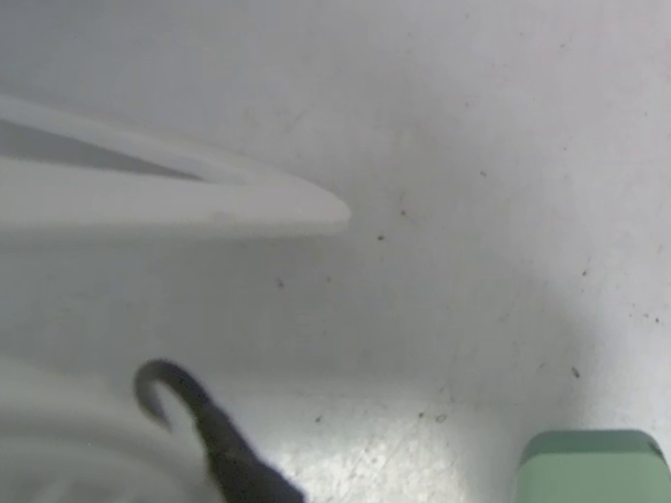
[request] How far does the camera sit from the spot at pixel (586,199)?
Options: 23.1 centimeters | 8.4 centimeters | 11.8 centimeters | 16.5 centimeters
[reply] 11.8 centimeters
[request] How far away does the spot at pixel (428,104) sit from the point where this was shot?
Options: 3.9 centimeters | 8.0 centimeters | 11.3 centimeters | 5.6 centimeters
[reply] 11.3 centimeters
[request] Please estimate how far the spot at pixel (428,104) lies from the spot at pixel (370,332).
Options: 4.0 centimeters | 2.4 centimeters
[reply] 4.0 centimeters
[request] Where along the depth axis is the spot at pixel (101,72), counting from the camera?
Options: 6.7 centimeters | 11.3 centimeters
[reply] 11.3 centimeters
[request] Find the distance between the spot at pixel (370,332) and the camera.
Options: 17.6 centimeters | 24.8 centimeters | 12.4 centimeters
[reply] 12.4 centimeters
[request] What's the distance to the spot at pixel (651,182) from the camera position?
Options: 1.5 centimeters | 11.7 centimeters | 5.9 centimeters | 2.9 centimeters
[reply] 11.7 centimeters
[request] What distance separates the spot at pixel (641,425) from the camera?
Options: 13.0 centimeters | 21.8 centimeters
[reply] 13.0 centimeters
